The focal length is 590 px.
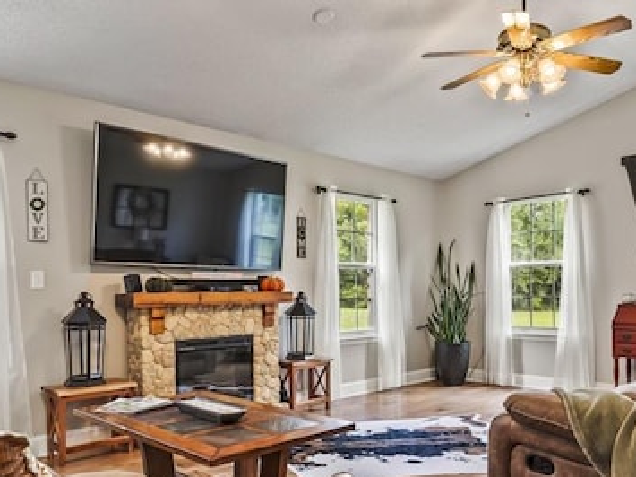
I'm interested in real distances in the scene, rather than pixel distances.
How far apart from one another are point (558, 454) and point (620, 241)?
13.5 ft

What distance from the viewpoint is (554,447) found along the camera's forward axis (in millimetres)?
2117

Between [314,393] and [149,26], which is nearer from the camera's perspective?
[149,26]

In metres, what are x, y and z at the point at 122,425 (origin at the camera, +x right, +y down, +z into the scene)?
(-0.82, 0.79, 2.48)

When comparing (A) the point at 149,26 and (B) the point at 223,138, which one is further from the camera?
(B) the point at 223,138

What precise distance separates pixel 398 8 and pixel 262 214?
81.6 inches

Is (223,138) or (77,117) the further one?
(223,138)

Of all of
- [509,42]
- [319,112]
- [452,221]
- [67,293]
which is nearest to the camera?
[509,42]

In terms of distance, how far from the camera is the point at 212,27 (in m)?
3.78

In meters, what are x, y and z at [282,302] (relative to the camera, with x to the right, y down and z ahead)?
(-0.31, 0.58, 5.29)

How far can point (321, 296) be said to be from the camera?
564cm

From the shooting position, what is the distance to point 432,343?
22.4 ft

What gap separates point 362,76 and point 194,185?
5.04ft

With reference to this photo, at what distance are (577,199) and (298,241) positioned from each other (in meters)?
2.83

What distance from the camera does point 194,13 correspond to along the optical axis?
142 inches

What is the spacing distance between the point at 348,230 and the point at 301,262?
2.62 ft

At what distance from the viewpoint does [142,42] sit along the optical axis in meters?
3.82

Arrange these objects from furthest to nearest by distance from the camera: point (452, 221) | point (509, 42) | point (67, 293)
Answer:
1. point (452, 221)
2. point (67, 293)
3. point (509, 42)

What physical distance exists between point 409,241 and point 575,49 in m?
2.73

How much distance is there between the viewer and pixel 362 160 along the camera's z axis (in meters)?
6.13

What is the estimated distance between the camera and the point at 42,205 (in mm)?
4141

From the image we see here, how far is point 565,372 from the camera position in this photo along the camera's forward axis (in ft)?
18.7

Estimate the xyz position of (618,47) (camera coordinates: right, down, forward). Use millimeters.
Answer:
(2372, -1490, 4662)
